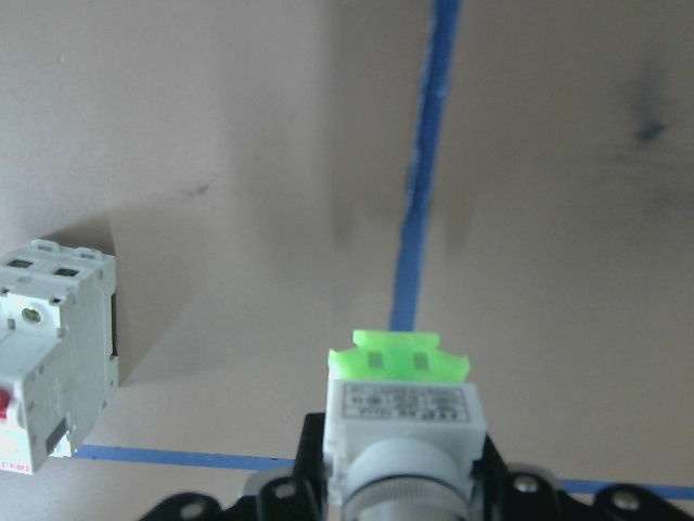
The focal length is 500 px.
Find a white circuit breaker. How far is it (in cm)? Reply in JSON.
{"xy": [48, 348], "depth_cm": 17.4}
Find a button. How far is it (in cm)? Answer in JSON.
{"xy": [405, 418], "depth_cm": 12.1}
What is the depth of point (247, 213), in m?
0.200
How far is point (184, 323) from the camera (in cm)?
22.5
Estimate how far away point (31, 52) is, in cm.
17.6
